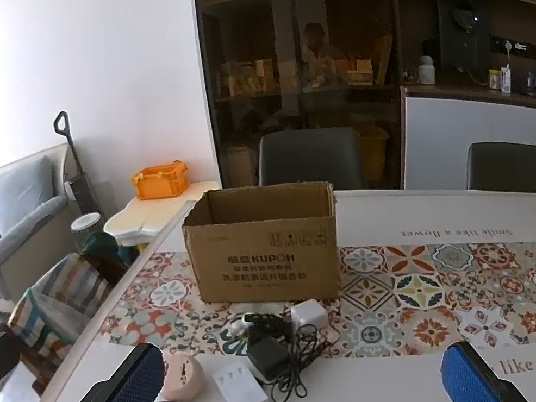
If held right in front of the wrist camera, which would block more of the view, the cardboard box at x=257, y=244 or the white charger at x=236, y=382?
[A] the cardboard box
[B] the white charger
A

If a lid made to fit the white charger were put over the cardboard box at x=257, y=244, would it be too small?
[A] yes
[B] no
A

